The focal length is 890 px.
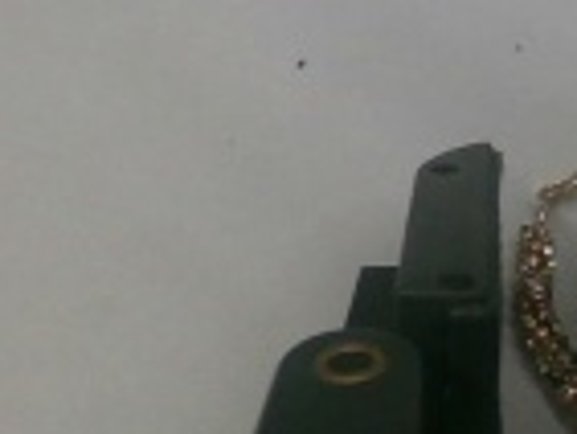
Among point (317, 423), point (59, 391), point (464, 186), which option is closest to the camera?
point (317, 423)

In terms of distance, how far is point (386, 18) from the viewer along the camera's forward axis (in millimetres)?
132

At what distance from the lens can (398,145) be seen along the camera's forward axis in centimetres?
12.2

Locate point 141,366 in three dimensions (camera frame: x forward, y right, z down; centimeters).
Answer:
(11.5, -1.7, 1.8)

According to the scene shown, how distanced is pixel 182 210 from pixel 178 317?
1.5 centimetres

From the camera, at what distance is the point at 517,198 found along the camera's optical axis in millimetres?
115

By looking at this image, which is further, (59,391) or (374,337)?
(59,391)

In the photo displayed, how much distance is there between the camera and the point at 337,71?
0.425 ft

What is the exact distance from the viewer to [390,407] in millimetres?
62

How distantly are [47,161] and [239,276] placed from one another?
0.034 m

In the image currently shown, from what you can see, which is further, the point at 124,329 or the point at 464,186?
the point at 124,329

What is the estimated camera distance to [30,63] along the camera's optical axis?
14.0cm

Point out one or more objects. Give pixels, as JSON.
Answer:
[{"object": "gold beaded hoop", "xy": [554, 333]}]

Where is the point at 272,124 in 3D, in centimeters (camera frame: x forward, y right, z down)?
(12.7, -0.2, -1.3)

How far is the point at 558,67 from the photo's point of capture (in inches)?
4.83

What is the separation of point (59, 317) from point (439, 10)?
6.7 centimetres

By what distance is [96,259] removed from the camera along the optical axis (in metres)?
0.123
